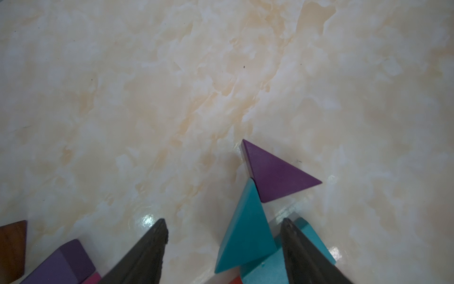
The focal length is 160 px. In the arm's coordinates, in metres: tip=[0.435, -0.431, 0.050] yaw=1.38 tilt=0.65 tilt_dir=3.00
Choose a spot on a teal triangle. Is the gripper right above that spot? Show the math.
Teal triangle: at (248, 241)
Spot straight below the gripper: (227, 212)
Gap right in the image ≈ 0.014 m
Gap up in the image ≈ -0.010 m
Image right, in the arm's axes = (cos(yaw), sin(yaw)) = (cos(1.38), sin(1.38)) = (0.190, 0.982)
Image up, in the arm's axes = (-sin(yaw), cos(yaw)) = (-0.982, 0.190)
Move = gap right × image right + gap up × image up = 0.014 × (0.190, 0.982) + (-0.010) × (-0.982, 0.190) = (0.012, 0.012) m
Goal = tip + move = (0.435, -0.431) + (0.012, 0.012) = (0.447, -0.419) m
Distance to move = √(0.012² + 0.012²) = 0.017 m
Lined up (within 0.02 m)? 0.017 < 0.02, so yes
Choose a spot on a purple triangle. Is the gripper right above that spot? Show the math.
Purple triangle: at (279, 179)
Spot straight below the gripper: (227, 212)
Gap right in the image ≈ 0.036 m
Gap up in the image ≈ 0.025 m
Image right, in the arm's axes = (cos(yaw), sin(yaw)) = (cos(1.38), sin(1.38)) = (0.190, 0.982)
Image up, in the arm's axes = (-sin(yaw), cos(yaw)) = (-0.982, 0.190)
Move = gap right × image right + gap up × image up = 0.036 × (0.190, 0.982) + 0.025 × (-0.982, 0.190) = (-0.018, 0.040) m
Goal = tip + move = (0.435, -0.431) + (-0.018, 0.040) = (0.417, -0.391) m
Distance to move = √((-0.018)² + 0.040²) = 0.044 m
Lined up (within 0.02 m)? 0.044 ≥ 0.02, so no
